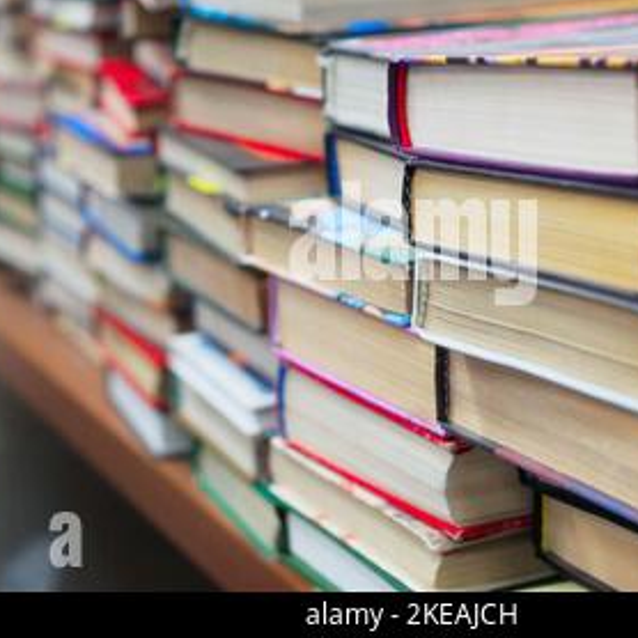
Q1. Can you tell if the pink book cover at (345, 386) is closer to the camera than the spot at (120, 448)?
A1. Yes

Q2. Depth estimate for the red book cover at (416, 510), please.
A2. 74.7 cm from the camera.

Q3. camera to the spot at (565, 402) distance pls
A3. Maybe 67.7 cm.

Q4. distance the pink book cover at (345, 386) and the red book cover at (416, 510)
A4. Estimated: 5.3 cm.

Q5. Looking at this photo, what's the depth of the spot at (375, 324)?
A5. Around 75.3 cm.

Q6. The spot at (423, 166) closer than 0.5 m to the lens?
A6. No

